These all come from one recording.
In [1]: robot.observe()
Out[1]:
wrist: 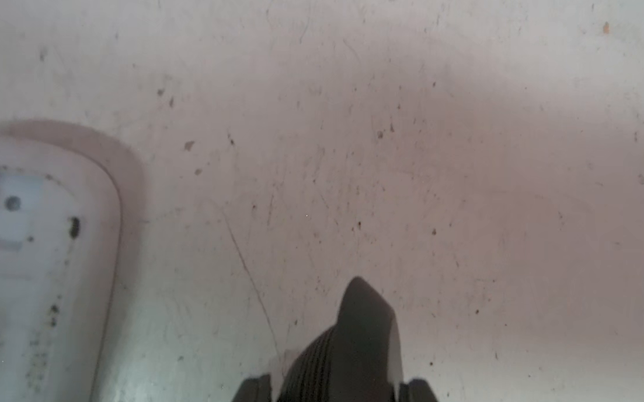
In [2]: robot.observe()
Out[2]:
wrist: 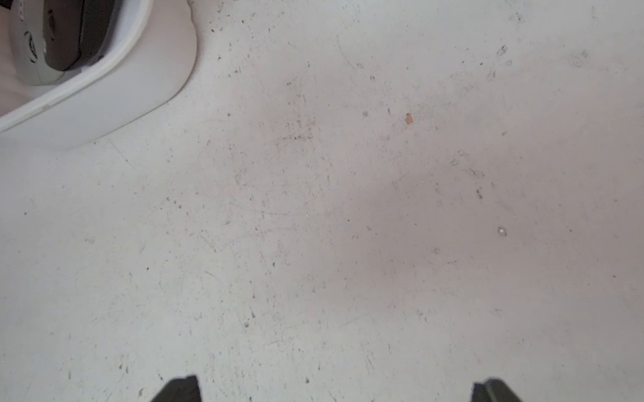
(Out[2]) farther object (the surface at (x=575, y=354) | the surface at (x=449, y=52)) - The surface at (x=449, y=52).
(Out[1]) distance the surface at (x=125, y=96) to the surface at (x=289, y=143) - 0.060 m.
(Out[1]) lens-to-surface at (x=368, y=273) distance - 0.163 m.
